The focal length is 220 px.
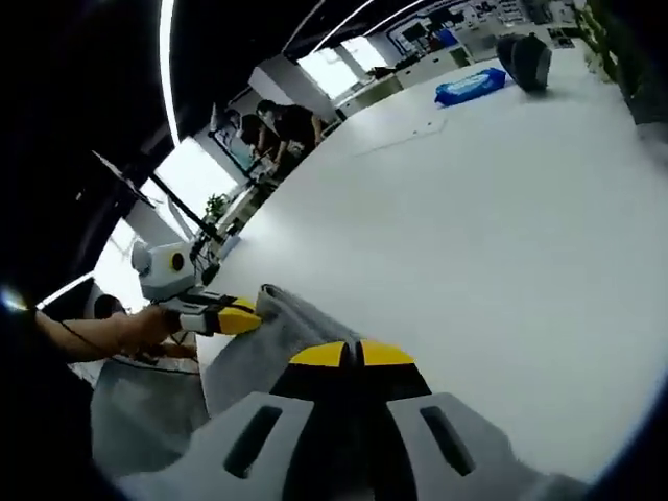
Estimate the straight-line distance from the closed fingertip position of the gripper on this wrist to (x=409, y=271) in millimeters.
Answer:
73

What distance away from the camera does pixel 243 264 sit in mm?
505

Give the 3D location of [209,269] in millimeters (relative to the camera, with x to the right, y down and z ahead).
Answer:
(-481, 93, 664)

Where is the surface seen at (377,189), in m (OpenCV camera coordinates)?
(0.046, -0.079, 0.313)

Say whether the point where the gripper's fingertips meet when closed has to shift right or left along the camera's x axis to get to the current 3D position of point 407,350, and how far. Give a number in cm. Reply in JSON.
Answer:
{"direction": "right", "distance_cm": 3.0}

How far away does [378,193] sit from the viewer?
0.993 ft

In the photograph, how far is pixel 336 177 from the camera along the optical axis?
469 millimetres

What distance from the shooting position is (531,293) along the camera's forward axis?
0.098 meters

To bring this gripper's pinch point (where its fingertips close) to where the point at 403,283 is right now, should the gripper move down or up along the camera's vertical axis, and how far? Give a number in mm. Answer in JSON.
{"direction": "up", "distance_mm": 23}

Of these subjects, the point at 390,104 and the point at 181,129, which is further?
the point at 181,129

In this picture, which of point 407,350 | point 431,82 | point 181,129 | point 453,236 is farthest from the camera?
point 181,129

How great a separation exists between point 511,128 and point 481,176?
111 millimetres

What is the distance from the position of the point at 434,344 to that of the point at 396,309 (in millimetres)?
46

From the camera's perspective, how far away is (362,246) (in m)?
0.244

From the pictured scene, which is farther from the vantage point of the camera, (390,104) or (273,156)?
(273,156)

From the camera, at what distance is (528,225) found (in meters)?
0.124

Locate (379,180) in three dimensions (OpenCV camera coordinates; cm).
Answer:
(5.2, -9.8, 32.9)

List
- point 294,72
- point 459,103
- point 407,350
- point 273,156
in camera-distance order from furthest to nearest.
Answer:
point 294,72 → point 273,156 → point 459,103 → point 407,350

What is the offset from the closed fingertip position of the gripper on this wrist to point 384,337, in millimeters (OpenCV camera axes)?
(17, 15, 23)

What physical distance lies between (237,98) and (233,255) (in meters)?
4.975

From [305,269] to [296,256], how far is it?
2.07 inches

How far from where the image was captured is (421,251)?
0.185 m

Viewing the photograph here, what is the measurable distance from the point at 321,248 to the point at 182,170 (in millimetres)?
4759

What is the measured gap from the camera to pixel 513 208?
5.64 inches

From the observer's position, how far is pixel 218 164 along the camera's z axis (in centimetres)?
384.9

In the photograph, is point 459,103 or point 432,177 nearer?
point 432,177

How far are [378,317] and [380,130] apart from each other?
1.672ft
